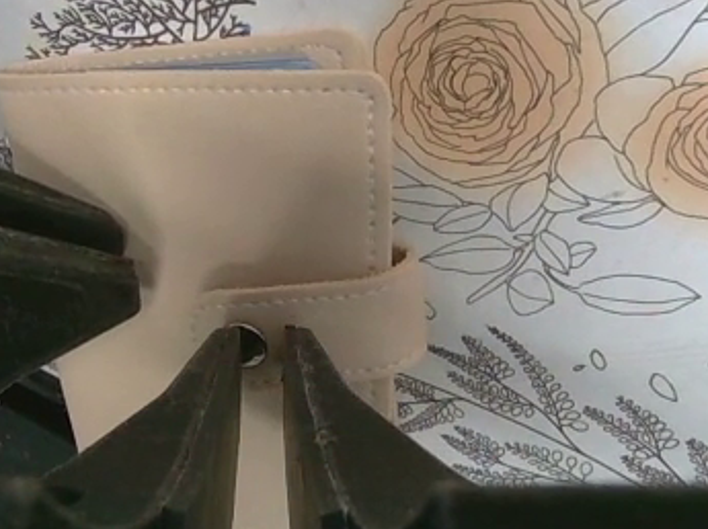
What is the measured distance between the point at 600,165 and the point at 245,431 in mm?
87

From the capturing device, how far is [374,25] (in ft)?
0.477

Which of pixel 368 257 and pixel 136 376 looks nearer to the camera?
pixel 368 257

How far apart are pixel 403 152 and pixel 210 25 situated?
4.4 centimetres

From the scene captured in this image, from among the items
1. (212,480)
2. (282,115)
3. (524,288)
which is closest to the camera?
(212,480)

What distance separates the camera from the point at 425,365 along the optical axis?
0.172 meters

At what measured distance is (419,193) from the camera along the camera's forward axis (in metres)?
0.157

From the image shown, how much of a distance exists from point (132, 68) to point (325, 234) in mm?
50

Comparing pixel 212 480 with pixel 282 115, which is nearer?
pixel 212 480

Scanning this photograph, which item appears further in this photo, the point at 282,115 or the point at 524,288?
the point at 524,288

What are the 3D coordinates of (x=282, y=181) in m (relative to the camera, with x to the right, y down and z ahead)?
(-0.013, -0.015, 0.144)

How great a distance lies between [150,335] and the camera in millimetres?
167

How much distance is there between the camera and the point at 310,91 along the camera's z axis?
5.39 inches

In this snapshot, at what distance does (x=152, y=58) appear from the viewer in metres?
0.153

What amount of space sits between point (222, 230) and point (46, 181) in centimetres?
3.9

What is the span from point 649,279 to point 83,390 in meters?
0.122

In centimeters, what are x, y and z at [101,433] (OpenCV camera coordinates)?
(-6.0, 4.0, 18.6)

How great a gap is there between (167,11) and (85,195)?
4.0cm

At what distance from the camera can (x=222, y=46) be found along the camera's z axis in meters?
0.149

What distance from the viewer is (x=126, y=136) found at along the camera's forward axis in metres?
0.148

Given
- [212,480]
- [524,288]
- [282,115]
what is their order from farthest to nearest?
[524,288] → [282,115] → [212,480]

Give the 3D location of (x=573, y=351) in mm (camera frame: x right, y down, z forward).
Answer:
(43, 17, 164)

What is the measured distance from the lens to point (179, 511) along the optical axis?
0.223 ft
